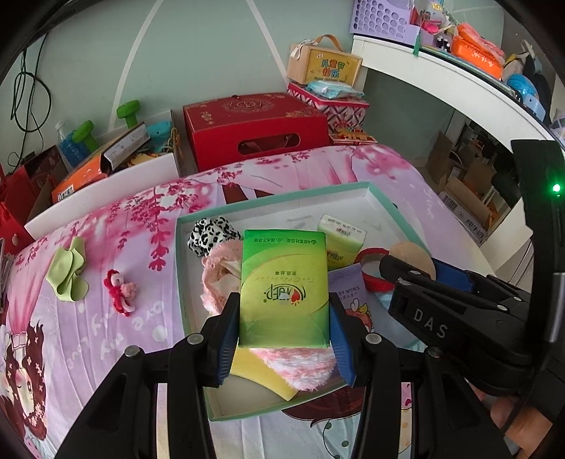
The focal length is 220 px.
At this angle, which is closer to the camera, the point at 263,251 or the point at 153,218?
the point at 263,251

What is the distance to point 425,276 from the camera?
0.106 meters

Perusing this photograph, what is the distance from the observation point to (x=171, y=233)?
26.3 cm

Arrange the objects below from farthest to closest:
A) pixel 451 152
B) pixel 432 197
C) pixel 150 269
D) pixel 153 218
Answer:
pixel 451 152 > pixel 432 197 > pixel 153 218 > pixel 150 269

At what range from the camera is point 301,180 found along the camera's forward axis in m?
0.340

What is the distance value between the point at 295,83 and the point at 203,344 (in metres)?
0.716

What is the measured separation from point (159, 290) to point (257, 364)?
0.143 m

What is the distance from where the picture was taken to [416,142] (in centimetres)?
109.7

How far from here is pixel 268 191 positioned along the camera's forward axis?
32.0 cm

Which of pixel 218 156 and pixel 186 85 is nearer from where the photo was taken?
pixel 218 156

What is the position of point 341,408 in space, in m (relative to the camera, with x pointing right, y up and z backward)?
(0.056, -0.156, -0.155)

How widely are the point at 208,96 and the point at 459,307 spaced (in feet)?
2.301

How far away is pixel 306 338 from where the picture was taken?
0.320ft

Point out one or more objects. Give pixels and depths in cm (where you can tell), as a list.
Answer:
- white shelf [441,81]
- green tissue pack [284,285]: 10.5 cm
- bed [352,169]: 36.9 cm
- lilac basket [380,16]

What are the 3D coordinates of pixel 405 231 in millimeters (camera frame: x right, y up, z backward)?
(172, 16, -267)

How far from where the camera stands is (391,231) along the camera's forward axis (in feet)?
0.943

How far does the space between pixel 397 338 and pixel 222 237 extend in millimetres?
215

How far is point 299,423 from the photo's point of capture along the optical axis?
146 mm
